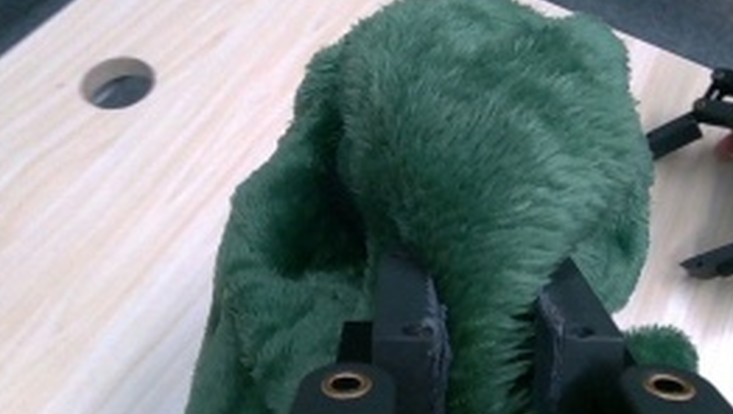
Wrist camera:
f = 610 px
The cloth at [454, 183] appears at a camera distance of 9.0 centimeters.
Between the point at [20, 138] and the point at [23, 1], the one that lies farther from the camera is the point at [23, 1].
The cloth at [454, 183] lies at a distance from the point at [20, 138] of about 41.3 centimeters.
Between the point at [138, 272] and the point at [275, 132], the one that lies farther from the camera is the point at [275, 132].
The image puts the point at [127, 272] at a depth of 36.8 centimeters.
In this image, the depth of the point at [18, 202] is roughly 39.6 centimeters.
